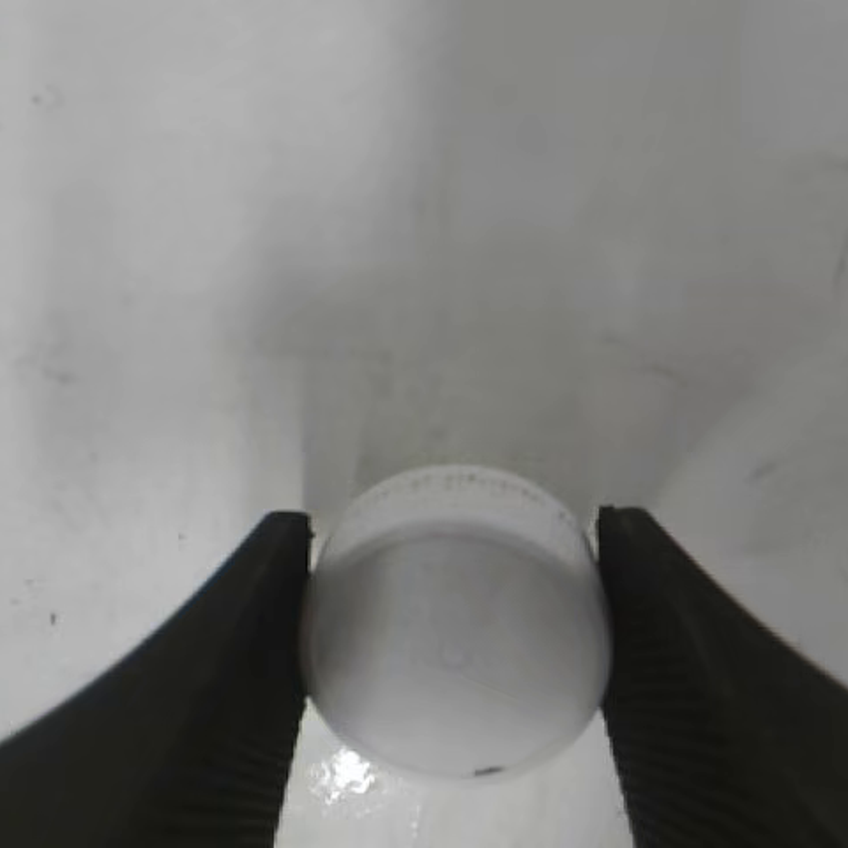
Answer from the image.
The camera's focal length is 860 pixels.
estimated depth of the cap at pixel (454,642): 0.103m
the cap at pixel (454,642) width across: 0.036m
